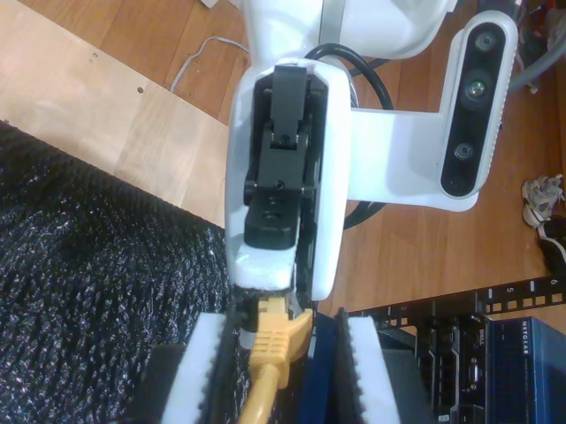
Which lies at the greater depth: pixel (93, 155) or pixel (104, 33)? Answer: Pixel (104, 33), by depth.
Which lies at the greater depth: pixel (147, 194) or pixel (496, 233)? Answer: Pixel (496, 233), by depth.
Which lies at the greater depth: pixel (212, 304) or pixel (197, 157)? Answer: Pixel (197, 157), by depth.
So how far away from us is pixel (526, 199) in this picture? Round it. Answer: About 328 centimeters.
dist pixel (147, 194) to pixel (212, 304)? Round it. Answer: approx 13 centimeters
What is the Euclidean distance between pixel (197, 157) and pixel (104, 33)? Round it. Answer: Looks like 128 centimeters.
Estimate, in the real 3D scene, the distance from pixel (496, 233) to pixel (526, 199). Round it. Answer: roughly 53 centimeters
